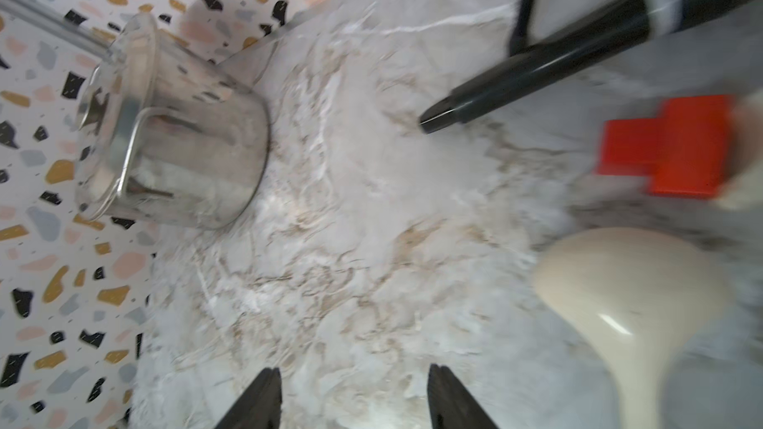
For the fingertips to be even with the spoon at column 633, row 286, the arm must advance 64 millimeters.
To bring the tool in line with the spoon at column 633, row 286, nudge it right.
